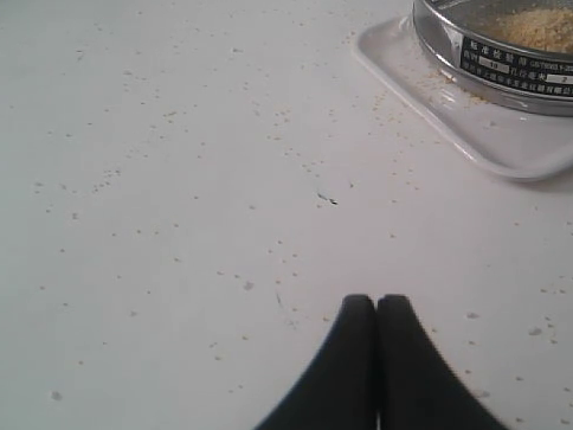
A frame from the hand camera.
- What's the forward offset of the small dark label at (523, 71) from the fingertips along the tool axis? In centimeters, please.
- 24.0 cm
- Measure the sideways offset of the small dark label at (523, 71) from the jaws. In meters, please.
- right: 0.090 m
